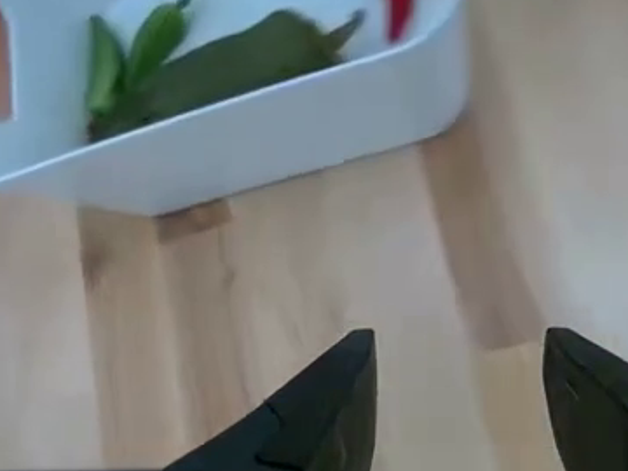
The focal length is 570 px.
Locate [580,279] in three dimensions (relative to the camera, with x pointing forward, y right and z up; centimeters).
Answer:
(20.4, 10.2, -1.7)

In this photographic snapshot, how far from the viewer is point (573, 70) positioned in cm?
22.2

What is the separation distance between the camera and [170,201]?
267 mm

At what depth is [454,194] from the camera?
0.231 m

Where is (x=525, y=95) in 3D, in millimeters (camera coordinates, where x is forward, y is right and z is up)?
(228, 88, 59)

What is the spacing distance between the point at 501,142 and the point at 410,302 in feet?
0.251

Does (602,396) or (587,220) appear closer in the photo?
(602,396)

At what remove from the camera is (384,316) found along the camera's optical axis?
0.232 m

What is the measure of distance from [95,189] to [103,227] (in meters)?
0.068

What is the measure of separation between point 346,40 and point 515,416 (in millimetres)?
172

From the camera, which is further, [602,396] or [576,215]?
[576,215]

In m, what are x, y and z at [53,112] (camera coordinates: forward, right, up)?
(0.280, -0.116, 0.055)

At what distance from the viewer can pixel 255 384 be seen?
0.818 feet

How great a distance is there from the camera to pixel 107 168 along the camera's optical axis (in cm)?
21.8

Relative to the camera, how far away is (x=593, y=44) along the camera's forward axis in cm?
22.1

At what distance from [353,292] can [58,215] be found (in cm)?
16.6

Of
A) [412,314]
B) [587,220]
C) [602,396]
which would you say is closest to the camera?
[602,396]

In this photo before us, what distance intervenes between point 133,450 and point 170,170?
13.1 centimetres

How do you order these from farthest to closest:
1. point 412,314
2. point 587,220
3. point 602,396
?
point 412,314 → point 587,220 → point 602,396

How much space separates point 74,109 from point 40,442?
0.524 ft

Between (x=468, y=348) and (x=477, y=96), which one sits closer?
(x=468, y=348)

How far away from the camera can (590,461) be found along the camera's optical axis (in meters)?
0.078

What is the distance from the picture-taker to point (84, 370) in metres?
0.287
